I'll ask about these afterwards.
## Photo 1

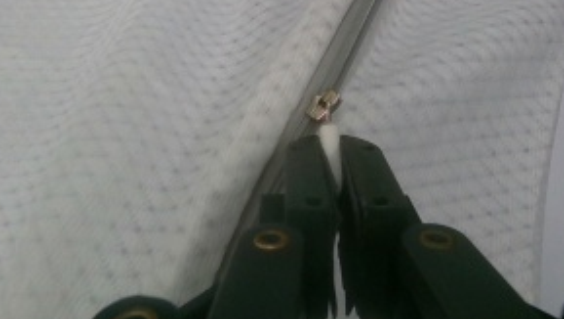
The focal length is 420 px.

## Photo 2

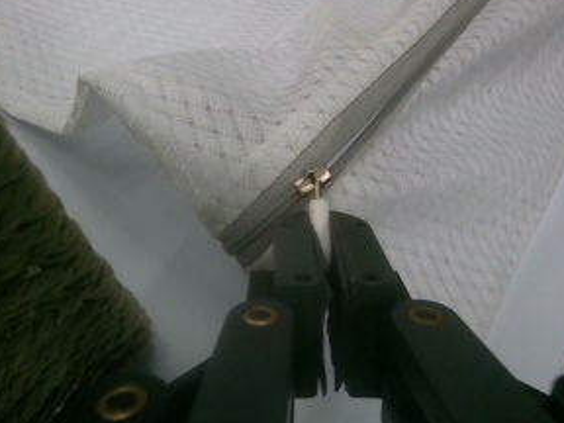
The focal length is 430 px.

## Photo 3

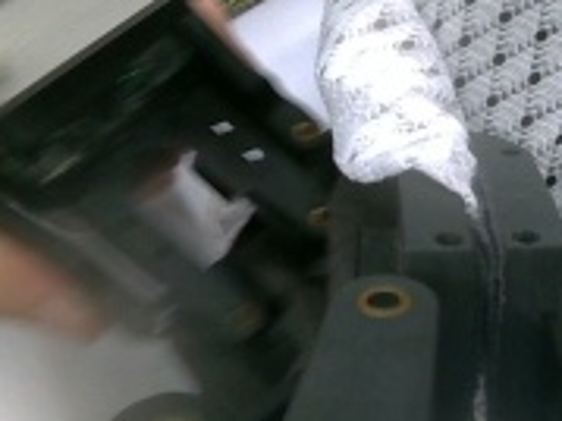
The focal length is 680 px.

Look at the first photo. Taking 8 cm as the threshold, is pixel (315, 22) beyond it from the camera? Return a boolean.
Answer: True
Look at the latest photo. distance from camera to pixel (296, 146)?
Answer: 17.6 cm
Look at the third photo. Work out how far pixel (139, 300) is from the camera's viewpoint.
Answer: 16.3 cm
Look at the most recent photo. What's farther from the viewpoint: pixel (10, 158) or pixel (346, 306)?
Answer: Pixel (10, 158)
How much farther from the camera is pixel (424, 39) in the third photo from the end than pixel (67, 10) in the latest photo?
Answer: 4.2 cm
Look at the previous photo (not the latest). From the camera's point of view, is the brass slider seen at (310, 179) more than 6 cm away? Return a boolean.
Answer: True
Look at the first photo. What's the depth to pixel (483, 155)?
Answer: 14.2 cm
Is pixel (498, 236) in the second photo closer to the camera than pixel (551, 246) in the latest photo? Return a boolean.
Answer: False
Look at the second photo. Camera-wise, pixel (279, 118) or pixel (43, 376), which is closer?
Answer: Pixel (43, 376)
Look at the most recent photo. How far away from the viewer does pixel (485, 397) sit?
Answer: 8.6 cm
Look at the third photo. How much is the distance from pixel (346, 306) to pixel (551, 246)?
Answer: 2.6 cm
